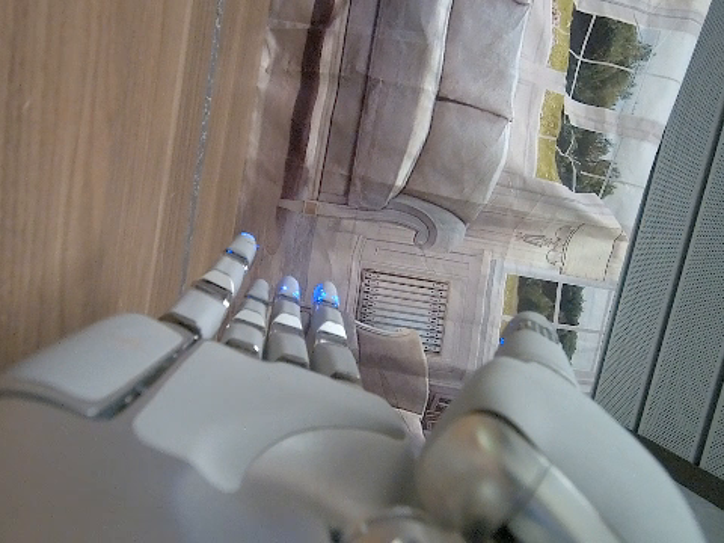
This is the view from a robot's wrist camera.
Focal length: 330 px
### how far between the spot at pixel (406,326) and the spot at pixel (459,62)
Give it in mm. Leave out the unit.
442

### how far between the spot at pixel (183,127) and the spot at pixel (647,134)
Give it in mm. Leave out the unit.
873

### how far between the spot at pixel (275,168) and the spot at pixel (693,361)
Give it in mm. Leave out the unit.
1496

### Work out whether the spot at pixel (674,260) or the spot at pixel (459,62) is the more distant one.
spot at pixel (674,260)

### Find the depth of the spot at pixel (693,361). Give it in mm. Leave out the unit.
1255

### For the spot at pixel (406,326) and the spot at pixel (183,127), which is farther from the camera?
spot at pixel (406,326)

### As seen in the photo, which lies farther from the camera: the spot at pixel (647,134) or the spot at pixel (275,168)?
spot at pixel (647,134)

